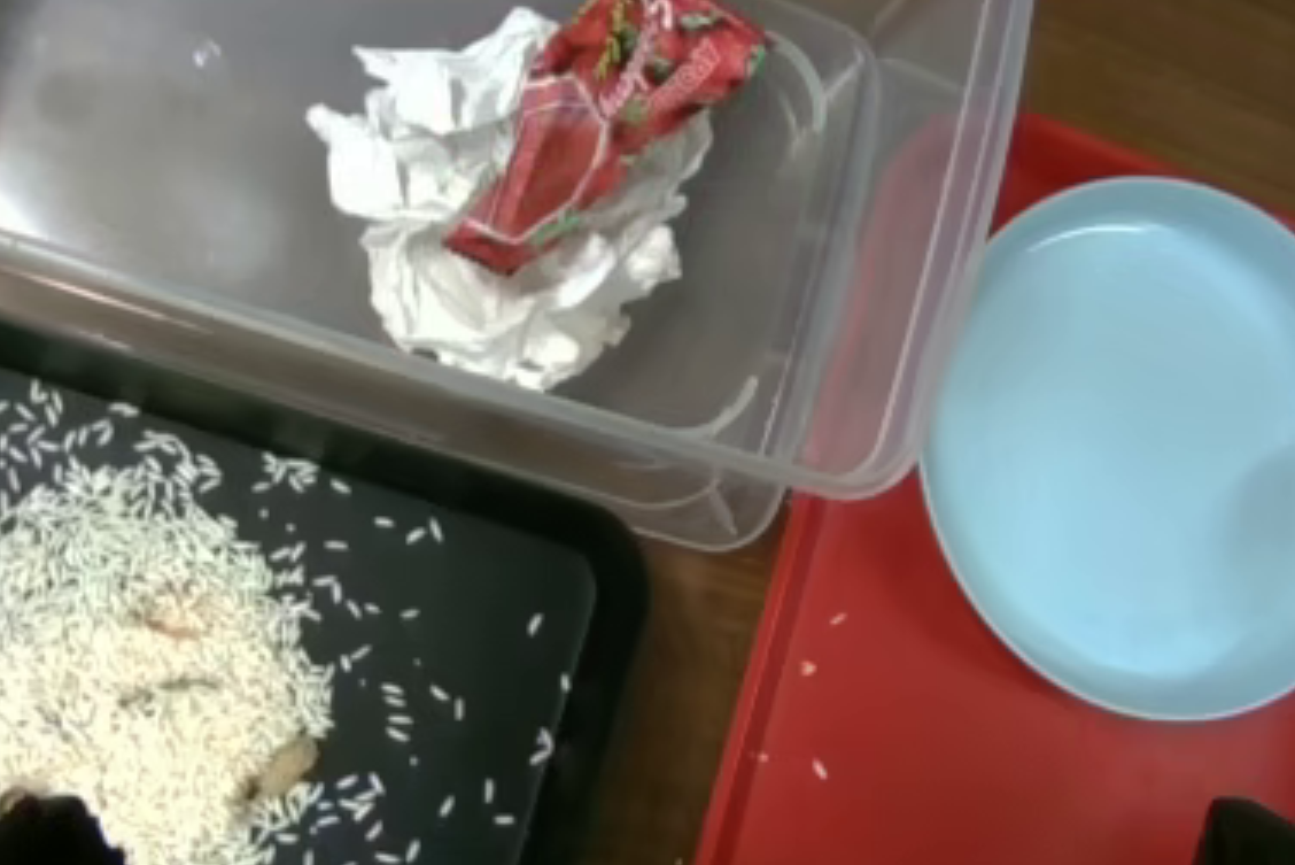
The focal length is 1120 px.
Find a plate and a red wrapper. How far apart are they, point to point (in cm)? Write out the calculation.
Plate: at (1162, 460), depth ≈ 39.4 cm
Red wrapper: at (649, 56), depth ≈ 35.2 cm
Gap across the image ≈ 22.1 cm
Depth gap = 39.4 − 35.2 = 4.2 cm
Total distance = √(gap across the image² + depth gap²) = √(22.1² + 4.2²) = 22.5 cm
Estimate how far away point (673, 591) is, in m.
0.358
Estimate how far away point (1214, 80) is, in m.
0.424
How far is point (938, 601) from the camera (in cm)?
37.3
